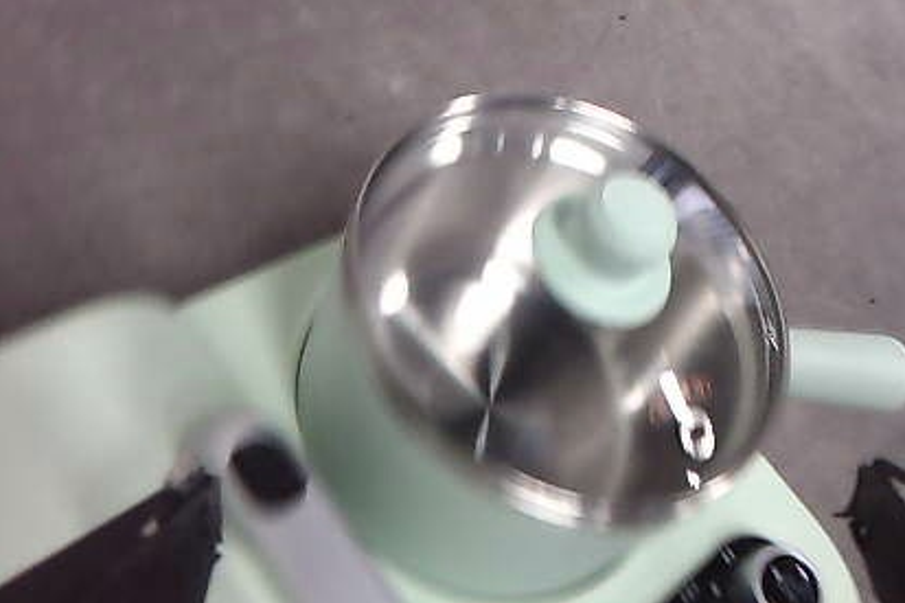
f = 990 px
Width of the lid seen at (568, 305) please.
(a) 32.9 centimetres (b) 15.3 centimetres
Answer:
b
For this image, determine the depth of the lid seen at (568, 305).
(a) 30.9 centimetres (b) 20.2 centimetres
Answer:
a
